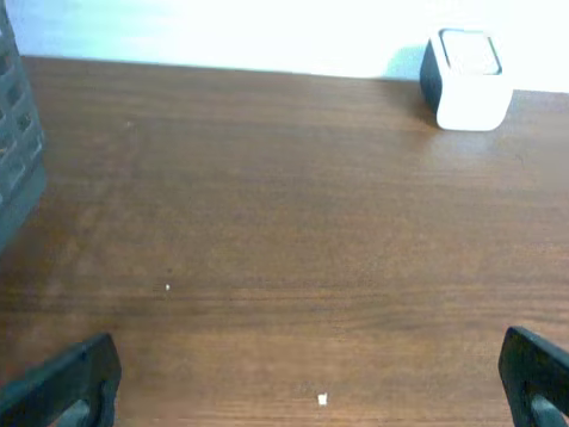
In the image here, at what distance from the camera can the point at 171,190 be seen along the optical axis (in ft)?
1.23

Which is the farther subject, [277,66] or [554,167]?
[277,66]

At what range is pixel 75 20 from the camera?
0.54m

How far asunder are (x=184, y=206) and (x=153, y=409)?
0.17 meters

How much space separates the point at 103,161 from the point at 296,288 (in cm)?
24.3

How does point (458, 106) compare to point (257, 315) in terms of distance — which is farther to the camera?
point (458, 106)

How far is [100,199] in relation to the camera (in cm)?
36.1

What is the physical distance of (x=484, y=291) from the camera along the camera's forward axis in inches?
11.74

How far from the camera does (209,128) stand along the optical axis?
0.45 m

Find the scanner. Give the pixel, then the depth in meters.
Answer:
(469,78), 0.441 meters

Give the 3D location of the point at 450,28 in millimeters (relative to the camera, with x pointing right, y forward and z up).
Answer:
(215, 484, 240)

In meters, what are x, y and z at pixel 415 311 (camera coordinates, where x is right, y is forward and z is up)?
(0.099, 0.284, -0.074)

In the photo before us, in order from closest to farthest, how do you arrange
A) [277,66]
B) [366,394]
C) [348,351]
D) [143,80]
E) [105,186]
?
[366,394] < [348,351] < [105,186] < [143,80] < [277,66]

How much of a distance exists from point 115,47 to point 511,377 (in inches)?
24.64

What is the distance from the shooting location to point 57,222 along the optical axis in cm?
34.0

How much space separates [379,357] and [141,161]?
0.972ft

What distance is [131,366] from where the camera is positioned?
0.824 ft

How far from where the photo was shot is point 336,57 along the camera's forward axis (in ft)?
1.84
